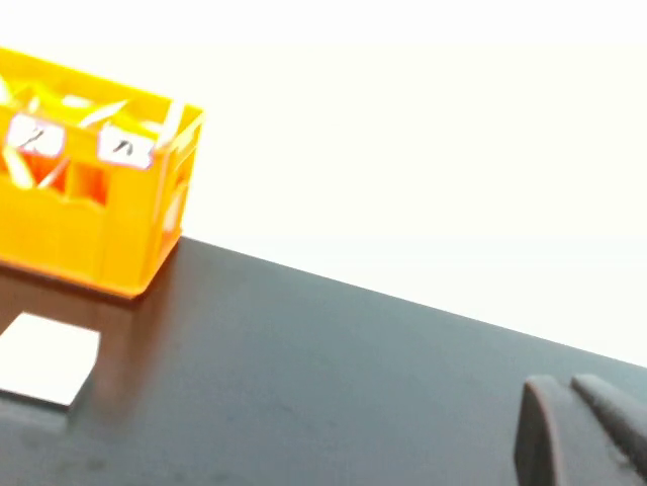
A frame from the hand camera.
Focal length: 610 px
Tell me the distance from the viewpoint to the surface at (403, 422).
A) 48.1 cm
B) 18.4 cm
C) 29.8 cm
A
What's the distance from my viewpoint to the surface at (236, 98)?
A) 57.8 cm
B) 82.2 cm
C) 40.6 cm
A
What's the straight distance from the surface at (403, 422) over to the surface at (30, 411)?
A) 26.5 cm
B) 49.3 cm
A
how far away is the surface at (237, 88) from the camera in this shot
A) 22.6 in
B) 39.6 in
A
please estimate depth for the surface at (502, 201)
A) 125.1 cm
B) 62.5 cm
B
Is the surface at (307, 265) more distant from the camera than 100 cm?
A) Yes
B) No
B
